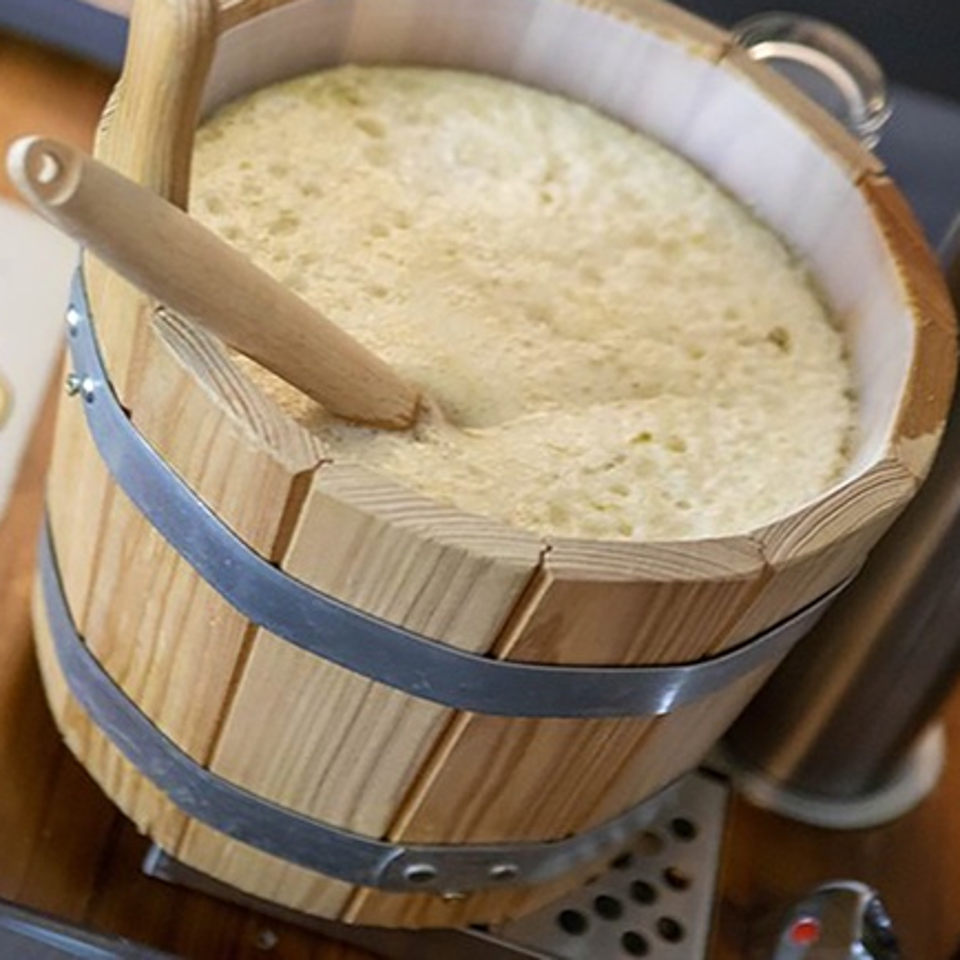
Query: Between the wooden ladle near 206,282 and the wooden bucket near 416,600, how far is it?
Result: 114 mm or so.
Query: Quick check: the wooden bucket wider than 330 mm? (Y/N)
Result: N
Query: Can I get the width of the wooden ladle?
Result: About 24 mm across.
